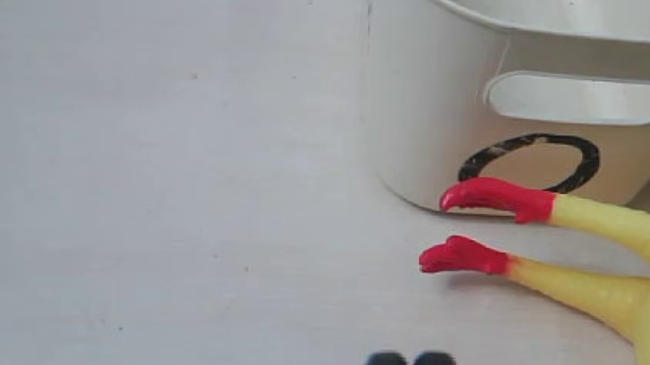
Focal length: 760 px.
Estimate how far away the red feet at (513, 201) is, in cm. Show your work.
True span ~ 4.4 cm
Opposite edges: (448, 191), (552, 208)
Span in pixels = sqrt((552 - 448)**2 + (208 - 191)**2) = 105 px
Distance = focal length * true span / span in pixels = 760 * 4.4 / 105 = 31.8 cm
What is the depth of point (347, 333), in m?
0.353
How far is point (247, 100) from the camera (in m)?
0.421
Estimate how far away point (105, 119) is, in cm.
39.8
